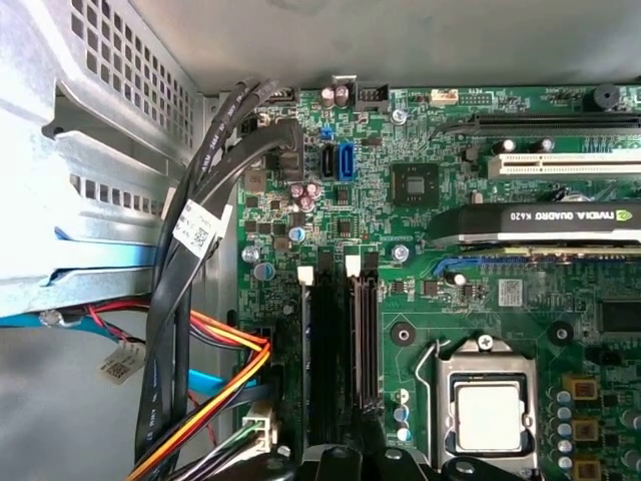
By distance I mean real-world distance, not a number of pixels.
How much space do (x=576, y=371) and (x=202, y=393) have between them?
17.0cm

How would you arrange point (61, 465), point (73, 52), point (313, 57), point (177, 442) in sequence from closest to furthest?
point (73, 52)
point (177, 442)
point (313, 57)
point (61, 465)

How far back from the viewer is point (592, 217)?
11.9 centimetres

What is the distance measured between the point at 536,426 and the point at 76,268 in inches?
7.70

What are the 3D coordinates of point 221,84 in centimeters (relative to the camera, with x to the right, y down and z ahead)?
(-4.7, -7.8, 19.1)

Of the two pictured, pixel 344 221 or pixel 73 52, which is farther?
pixel 344 221

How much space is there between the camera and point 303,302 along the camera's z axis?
6.56 inches

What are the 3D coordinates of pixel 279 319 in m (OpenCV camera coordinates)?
(-0.018, 0.035, 0.187)

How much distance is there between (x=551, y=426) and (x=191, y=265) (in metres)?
0.178

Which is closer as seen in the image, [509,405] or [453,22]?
[453,22]

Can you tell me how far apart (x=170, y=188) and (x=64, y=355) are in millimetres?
123

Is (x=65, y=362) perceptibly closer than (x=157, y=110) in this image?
No

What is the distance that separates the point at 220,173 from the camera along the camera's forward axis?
129mm

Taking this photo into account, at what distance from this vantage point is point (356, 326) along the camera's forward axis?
175 mm

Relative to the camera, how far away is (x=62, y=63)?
9.5 cm

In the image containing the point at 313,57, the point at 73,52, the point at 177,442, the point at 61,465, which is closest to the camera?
the point at 73,52

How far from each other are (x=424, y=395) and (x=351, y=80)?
0.149 metres

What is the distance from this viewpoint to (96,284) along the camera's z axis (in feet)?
0.364

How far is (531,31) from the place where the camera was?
5.90 inches

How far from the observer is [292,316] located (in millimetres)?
187

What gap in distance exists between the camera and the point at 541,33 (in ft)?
0.497

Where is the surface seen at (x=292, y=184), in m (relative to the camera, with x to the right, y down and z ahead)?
(-0.012, -0.027, 0.179)
